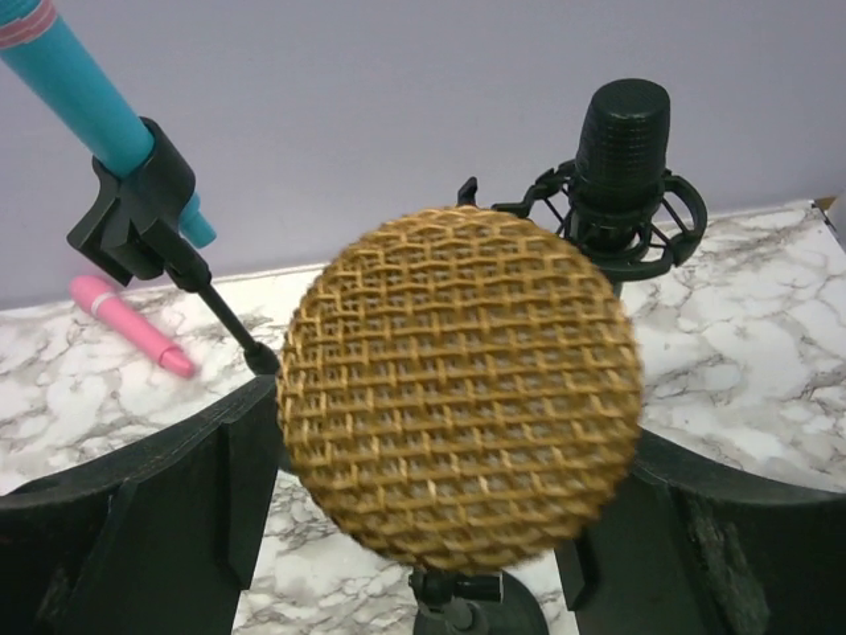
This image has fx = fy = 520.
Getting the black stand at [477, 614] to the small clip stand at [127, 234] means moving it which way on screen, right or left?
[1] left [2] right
1
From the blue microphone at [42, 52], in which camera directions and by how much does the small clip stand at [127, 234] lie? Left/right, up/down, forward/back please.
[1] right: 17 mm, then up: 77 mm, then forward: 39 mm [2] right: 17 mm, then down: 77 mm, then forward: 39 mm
2
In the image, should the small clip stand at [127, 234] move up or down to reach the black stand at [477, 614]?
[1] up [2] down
2
